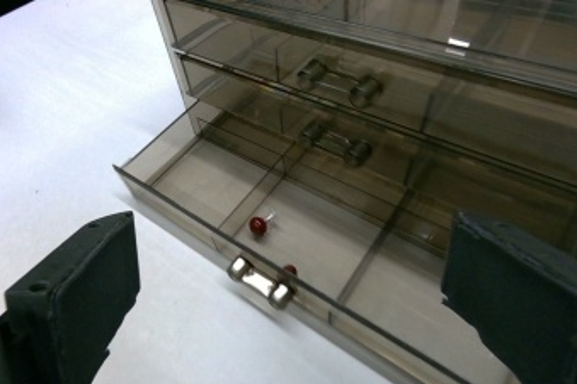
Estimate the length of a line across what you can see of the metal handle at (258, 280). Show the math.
Physical span ~ 3.3 cm
Endpoints: (231, 263), (288, 300)
Apparent span = sqrt((288 - 231)**2 + (300 - 263)**2) = 68 px
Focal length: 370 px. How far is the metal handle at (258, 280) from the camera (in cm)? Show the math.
Distance from the camera = focal length * physical span / apparent span = 370 * 3.3 / 68 = 18.0 cm
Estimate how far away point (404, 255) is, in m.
0.19
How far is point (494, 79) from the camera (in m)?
0.12
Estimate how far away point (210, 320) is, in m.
0.19
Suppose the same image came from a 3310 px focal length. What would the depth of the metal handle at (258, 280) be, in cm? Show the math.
Distance from the camera = focal length * physical span / apparent span = 3310 * 3.3 / 68 = 160.6 cm
